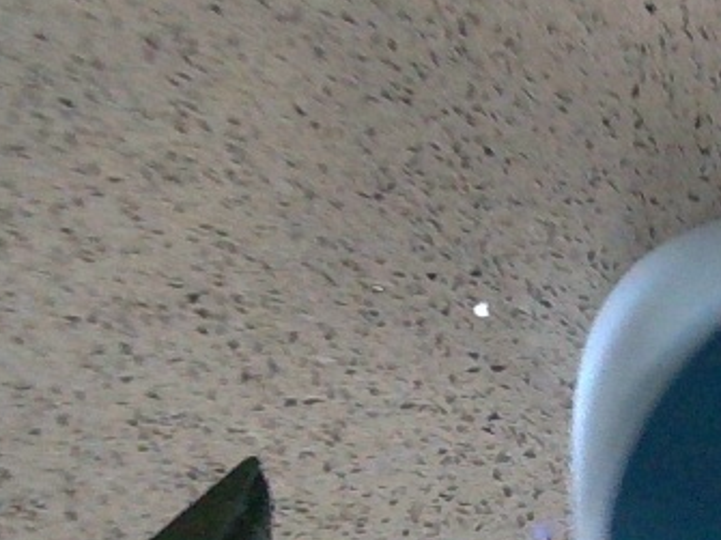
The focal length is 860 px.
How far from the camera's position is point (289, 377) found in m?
0.195

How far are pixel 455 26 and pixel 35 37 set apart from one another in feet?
0.298

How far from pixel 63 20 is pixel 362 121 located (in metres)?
0.068

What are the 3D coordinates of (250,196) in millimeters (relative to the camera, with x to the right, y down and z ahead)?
(-23, -16, 194)

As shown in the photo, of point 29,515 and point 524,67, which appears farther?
point 29,515

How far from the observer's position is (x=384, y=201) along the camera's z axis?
0.624 feet

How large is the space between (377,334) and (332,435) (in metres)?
0.025

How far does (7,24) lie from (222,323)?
0.259 ft

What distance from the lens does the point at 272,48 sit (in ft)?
0.628

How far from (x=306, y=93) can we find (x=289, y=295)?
0.145 ft

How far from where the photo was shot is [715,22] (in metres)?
0.178

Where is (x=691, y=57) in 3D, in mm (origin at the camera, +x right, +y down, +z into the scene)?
(71, -46, 179)

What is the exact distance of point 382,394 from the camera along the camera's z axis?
19.3 centimetres

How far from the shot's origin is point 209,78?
194 millimetres

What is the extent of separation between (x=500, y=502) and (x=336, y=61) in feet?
0.341

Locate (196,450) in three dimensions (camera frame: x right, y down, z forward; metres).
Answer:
(-0.036, 0.041, 0.199)

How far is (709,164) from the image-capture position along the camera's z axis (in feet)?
0.588

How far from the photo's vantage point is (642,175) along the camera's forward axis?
0.181m

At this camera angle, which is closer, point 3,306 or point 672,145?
point 672,145

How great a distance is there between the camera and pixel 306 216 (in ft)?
0.631
